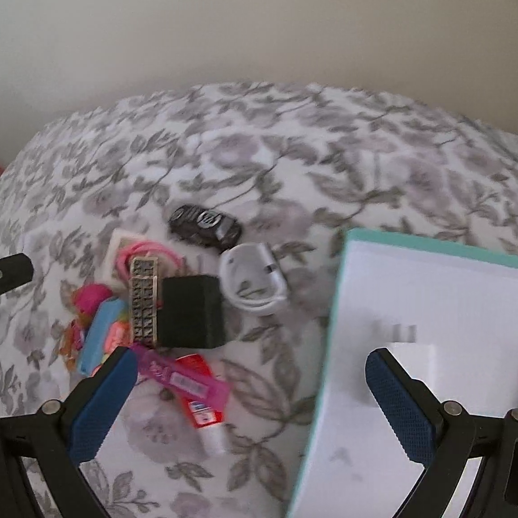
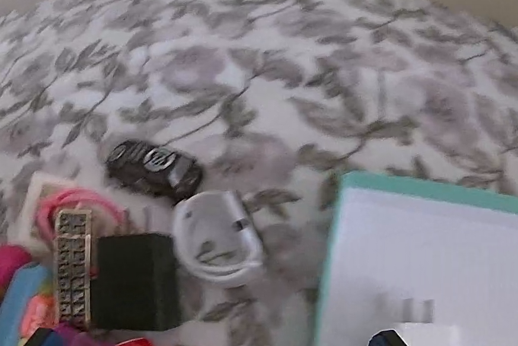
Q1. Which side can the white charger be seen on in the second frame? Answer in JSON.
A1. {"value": "right"}

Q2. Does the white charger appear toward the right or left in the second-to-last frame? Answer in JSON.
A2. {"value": "right"}

